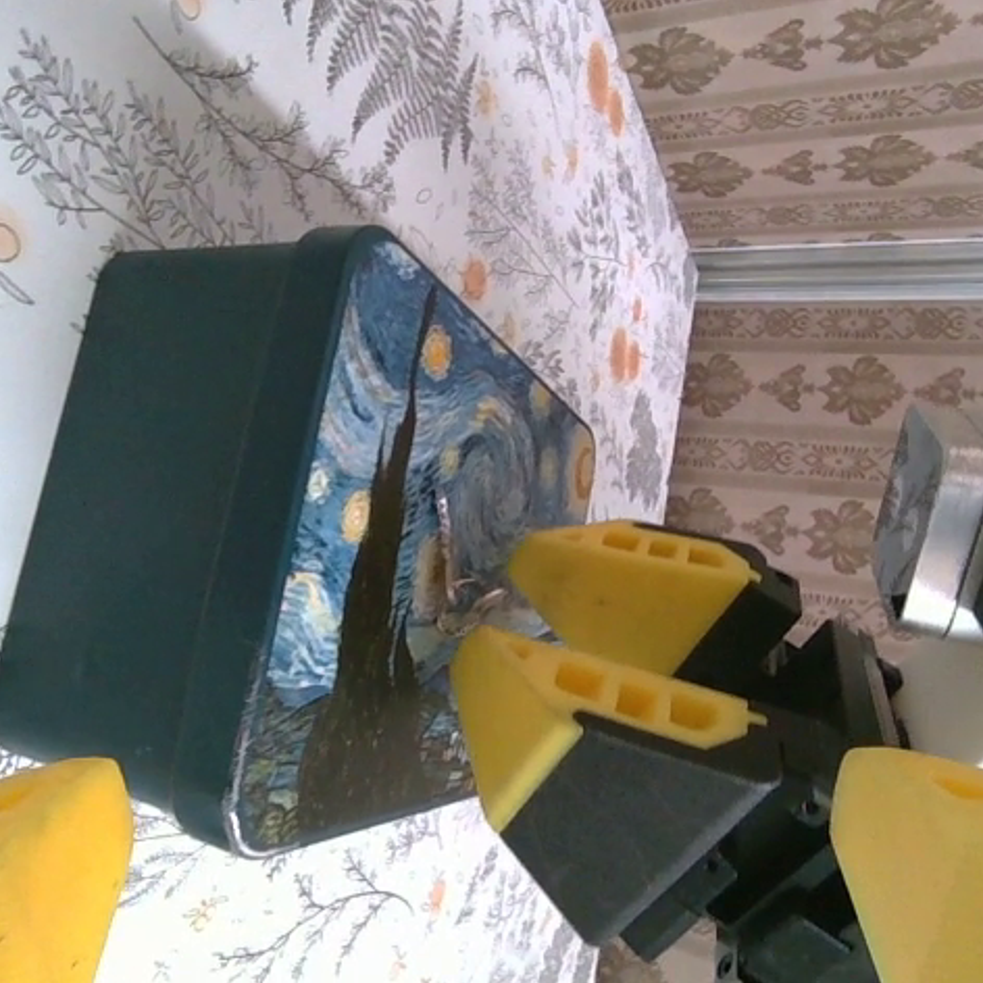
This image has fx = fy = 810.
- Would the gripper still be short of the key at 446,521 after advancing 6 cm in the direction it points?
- yes
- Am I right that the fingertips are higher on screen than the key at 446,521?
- no
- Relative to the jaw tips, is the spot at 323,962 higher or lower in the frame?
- lower
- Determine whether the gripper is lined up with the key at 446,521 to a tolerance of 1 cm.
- no
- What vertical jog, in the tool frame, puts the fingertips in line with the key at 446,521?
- 2.5 cm down
